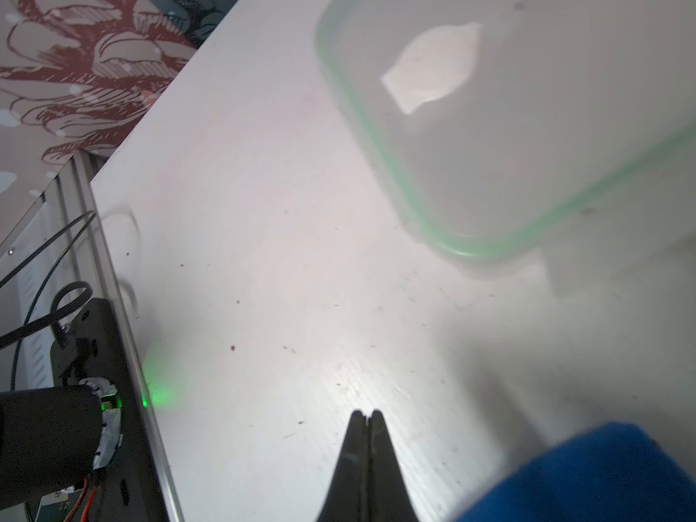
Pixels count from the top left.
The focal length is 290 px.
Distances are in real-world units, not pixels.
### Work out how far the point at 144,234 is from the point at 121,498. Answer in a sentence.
The vector from the point at 144,234 to the point at 121,498 has a length of 0.190 metres.

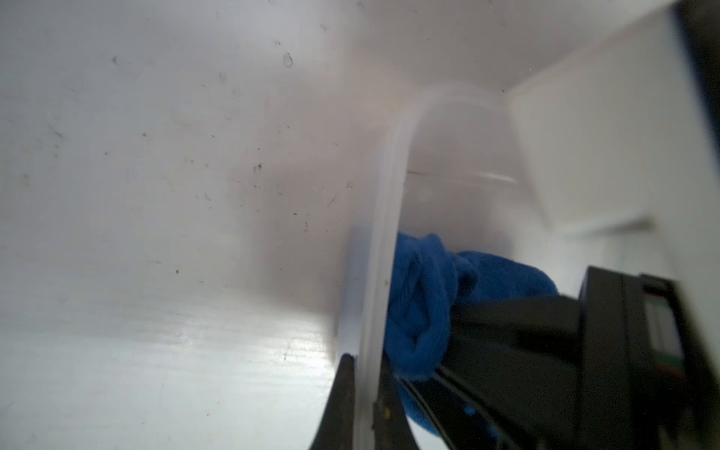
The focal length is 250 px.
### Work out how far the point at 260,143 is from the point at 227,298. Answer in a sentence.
The vector from the point at 260,143 to the point at 227,298 has a length of 0.070 metres.

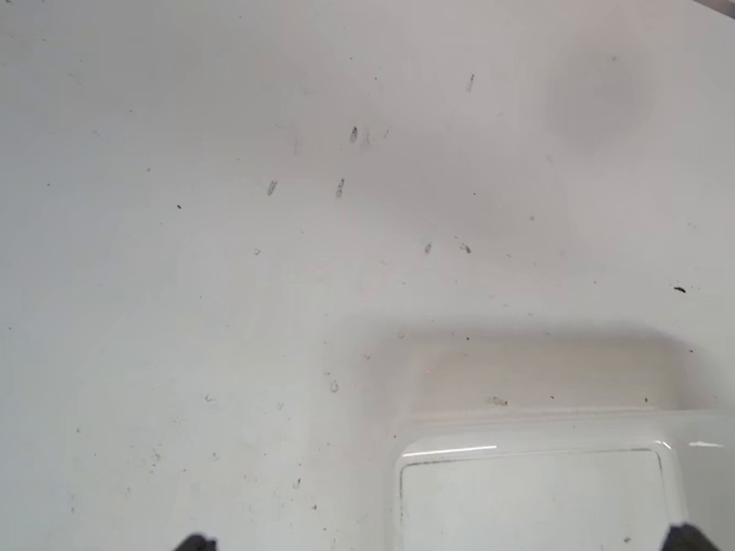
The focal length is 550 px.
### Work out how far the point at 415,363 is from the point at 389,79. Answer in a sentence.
The vector from the point at 415,363 to the point at 389,79 has a length of 0.176 metres.

